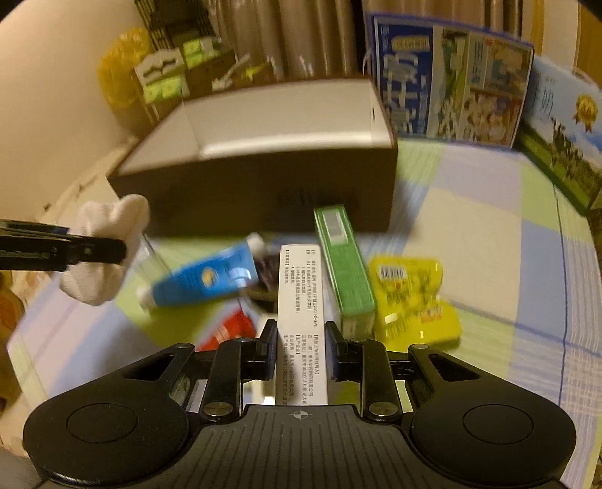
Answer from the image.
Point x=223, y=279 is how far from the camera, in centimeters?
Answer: roughly 29 centimeters
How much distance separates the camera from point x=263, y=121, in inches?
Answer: roughly 18 inches
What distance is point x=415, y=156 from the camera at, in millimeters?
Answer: roughly 407 millimeters
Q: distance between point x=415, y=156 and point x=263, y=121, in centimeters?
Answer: roughly 27 centimeters
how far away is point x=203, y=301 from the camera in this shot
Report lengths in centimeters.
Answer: roughly 29 centimeters
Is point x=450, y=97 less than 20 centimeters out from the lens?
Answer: no
